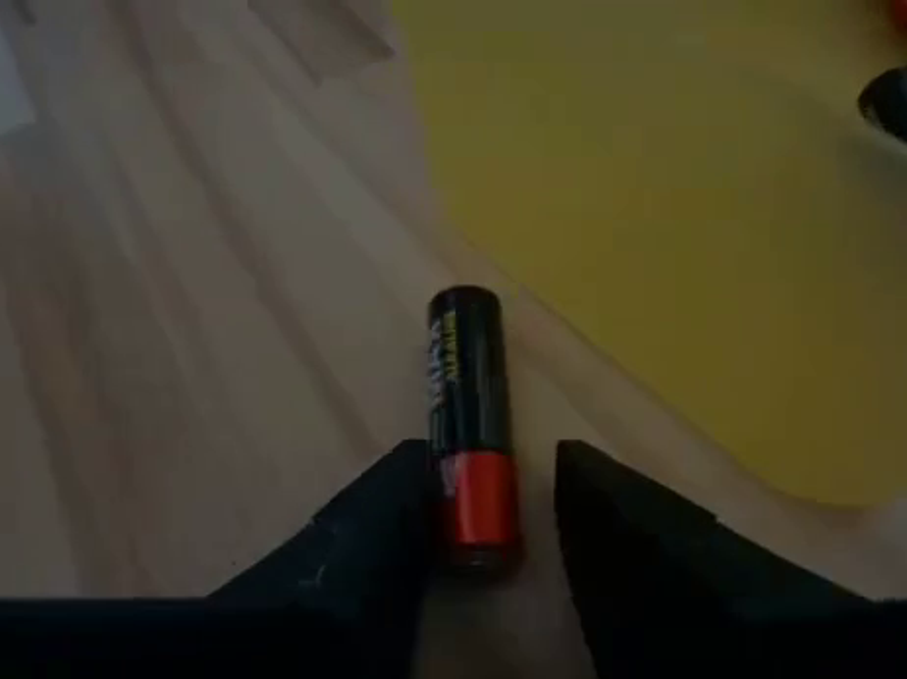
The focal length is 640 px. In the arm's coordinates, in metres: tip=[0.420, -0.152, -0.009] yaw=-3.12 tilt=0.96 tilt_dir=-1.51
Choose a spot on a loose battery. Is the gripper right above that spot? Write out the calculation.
Loose battery: pixel (466, 417)
Where the gripper would land: (490, 463)
Offset right in the image ≈ -0.004 m
Offset up in the image ≈ 0.003 m
Image right, in the arm's axes = (cos(yaw), sin(yaw)) = (cos(-3.12), sin(-3.12)) = (-1.000, -0.022)
Image up, in the arm's axes = (-sin(yaw), cos(yaw)) = (0.022, -1.000)
Move = offset right * image right + offset up * image up = -0.004 * (-1.000, -0.022) + 0.003 * (0.022, -1.000) = (0.004, -0.003) m
Target = tip + move = (0.420, -0.152) + (0.004, -0.003) = (0.424, -0.155) m
Distance to move = sqrt(0.004^2 + (-0.003)^2) = 0.005 m
Lined up (within 0.02 m)? 0.005 < 0.02, so yes
